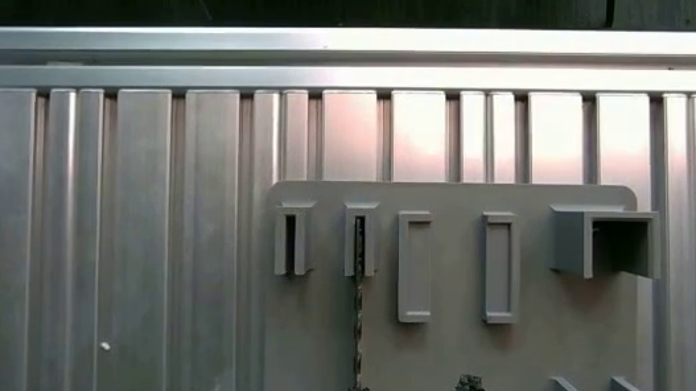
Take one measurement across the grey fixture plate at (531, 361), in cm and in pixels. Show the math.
True size ~ 20.8 cm
Opposite edges: (266, 335), (636, 340)
Size in the image = sqrt((636 - 266)**2 + (340 - 335)**2) = 370 px
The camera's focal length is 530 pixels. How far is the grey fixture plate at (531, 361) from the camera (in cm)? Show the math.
Depth = focal length * true size / size in the image = 530 * 20.8 / 370 = 29.8 cm
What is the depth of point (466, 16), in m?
1.138
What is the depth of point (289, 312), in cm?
29.2
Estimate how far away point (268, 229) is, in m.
0.297
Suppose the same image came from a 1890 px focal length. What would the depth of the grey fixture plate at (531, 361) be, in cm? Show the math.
Depth = focal length * true size / size in the image = 1890 * 20.8 / 370 = 106.2 cm
